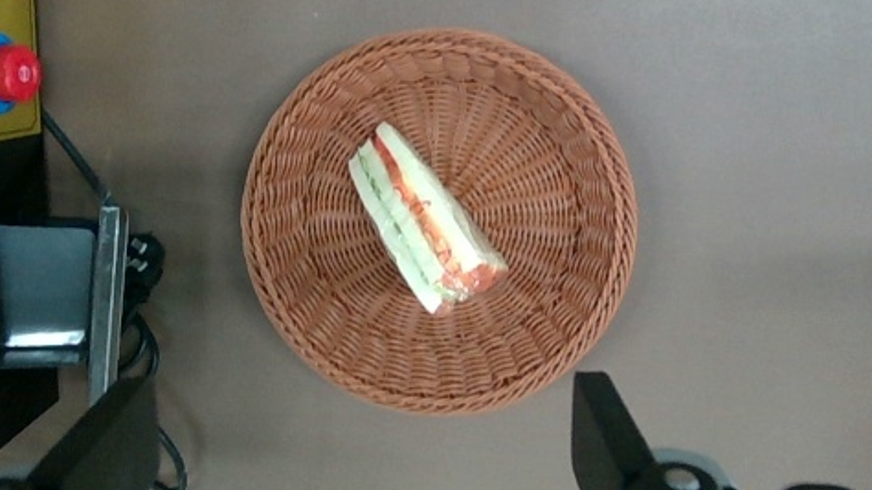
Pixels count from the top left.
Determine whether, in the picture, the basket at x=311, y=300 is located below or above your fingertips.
Above.
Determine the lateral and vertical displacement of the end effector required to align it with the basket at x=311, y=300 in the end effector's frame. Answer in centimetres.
Left: 10.7 cm; down: 13.7 cm.
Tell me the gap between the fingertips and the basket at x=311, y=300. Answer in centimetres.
42.1 cm.
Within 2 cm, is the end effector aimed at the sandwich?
No.
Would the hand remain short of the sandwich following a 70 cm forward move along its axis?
No.
